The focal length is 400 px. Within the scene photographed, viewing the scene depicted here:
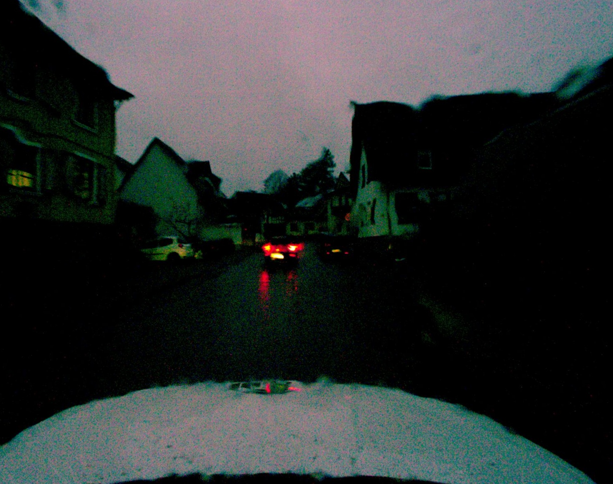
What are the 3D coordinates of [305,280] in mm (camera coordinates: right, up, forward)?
(-53, -1224, 13098)

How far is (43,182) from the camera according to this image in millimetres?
11781

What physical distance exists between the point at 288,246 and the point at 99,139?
9328 millimetres

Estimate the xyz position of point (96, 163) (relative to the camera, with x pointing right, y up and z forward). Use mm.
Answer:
(-8198, 3053, 14805)

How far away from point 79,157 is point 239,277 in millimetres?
7396

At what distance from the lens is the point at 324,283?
41.6 ft

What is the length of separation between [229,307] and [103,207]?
9.98 meters

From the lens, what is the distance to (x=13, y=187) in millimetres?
10684

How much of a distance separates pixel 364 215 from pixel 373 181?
14.4 feet

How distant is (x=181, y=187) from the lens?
108 ft

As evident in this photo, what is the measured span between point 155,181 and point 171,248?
1484cm

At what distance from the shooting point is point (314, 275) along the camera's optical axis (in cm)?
1503

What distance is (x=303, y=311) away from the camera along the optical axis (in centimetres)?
799

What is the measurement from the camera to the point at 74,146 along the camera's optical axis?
13.4m

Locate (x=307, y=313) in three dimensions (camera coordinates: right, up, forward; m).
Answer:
(0.02, -1.35, 7.84)

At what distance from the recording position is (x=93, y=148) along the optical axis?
1463cm

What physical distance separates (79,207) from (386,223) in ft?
53.5

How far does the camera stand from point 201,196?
33.1 metres
